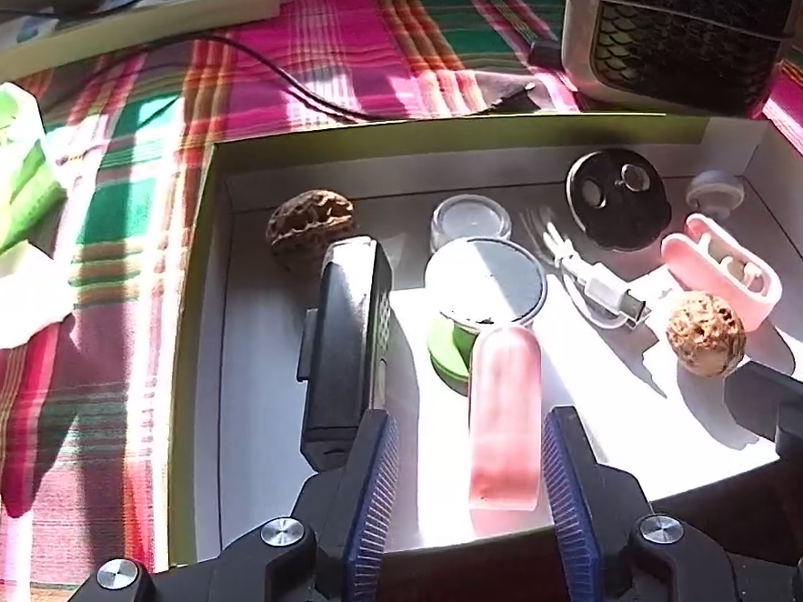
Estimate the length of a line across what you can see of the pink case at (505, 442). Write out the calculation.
Physical span ≈ 4.6 cm
Edge pixels: (505, 326), (505, 509)
Span in pixels = 509 - 326 = 183 px
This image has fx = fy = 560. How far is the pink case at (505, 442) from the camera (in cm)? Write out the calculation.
Distance = focal length * physical span / span in pixels = 560 * 4.6 / 183 = 14.1 cm
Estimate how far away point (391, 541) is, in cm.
13.4
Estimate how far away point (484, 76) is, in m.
0.28
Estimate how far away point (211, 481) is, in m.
0.13
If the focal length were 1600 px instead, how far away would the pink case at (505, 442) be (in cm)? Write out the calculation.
Distance = focal length * physical span / span in pixels = 1600 * 4.6 / 183 = 40.2 cm
